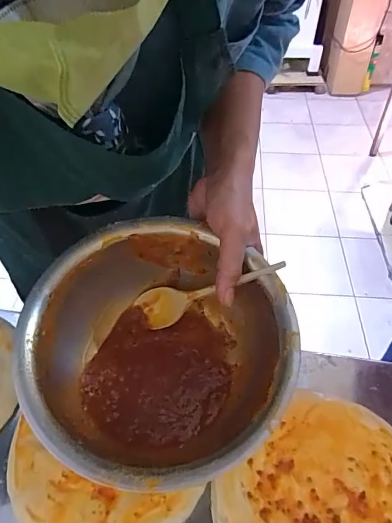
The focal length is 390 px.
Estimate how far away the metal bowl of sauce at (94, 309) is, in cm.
30.3
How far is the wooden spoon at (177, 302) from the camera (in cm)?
33.2
